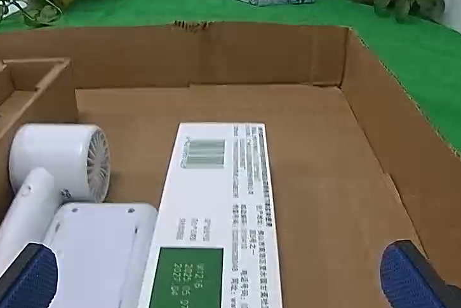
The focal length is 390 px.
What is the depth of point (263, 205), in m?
0.202
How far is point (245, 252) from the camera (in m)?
0.175
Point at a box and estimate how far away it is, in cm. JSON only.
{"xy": [362, 172], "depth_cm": 28.8}
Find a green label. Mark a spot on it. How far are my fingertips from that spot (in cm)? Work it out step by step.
Where the fingertips would meet: pixel (220, 238), depth ≈ 12.9 cm
Green label: pixel (190, 276), depth ≈ 16.4 cm
Ahead = object depth − fingertip depth = 16.4 − 12.9 = 3.5 cm
Right of the fingertips ≈ -1.3 cm
Down from the fingertips ≈ 2.8 cm
Straight-line distance = √(ahead² + right² + down²) = √(3.5² + (-1.3)² + 2.8²) = 4.7 cm
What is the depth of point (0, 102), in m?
0.324
